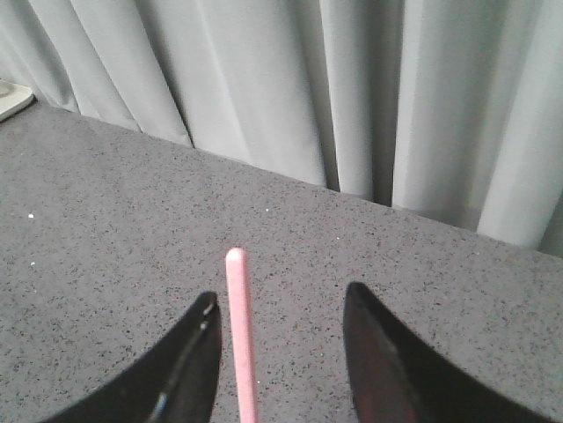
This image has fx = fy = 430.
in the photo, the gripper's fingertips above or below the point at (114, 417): Above.
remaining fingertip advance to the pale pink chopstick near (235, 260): 4.5cm.
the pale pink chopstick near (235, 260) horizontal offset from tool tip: Left 2.0cm.
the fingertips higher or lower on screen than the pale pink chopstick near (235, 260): Lower.
